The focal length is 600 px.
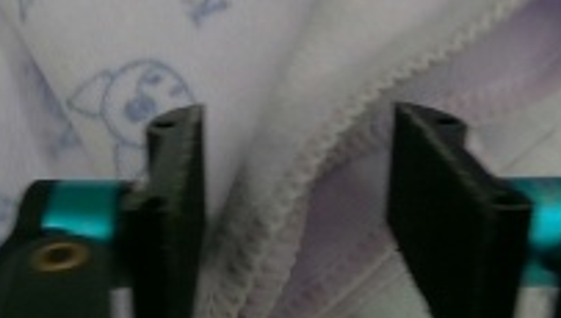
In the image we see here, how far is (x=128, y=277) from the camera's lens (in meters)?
0.076

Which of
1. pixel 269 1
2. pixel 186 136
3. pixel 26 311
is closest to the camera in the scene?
pixel 26 311

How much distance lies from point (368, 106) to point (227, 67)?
0.136 ft

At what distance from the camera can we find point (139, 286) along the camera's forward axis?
0.246ft

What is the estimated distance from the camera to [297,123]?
0.344ft

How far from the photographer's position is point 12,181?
140 millimetres

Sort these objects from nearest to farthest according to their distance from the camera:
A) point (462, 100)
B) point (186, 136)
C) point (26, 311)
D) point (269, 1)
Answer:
point (26, 311) < point (186, 136) < point (462, 100) < point (269, 1)

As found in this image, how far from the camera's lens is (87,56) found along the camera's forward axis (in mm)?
141

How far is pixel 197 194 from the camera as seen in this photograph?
0.092 m

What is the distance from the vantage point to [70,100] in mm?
137

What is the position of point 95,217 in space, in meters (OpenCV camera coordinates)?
(-0.024, 0.008, 0.078)

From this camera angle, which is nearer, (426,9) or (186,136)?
(186,136)

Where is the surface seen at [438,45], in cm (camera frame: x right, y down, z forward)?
(2.8, -2.1, 11.0)

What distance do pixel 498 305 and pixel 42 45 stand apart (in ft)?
0.412

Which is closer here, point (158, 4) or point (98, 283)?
point (98, 283)

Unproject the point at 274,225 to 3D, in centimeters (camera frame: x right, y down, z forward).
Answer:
(-0.1, 1.0, 9.6)

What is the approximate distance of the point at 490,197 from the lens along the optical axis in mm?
73

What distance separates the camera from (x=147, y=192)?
0.253 feet

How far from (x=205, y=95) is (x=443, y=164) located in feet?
0.208

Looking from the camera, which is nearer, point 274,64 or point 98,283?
point 98,283

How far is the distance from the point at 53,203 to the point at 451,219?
52 mm

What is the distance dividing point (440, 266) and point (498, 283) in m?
0.010

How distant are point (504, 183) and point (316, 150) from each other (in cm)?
3.1
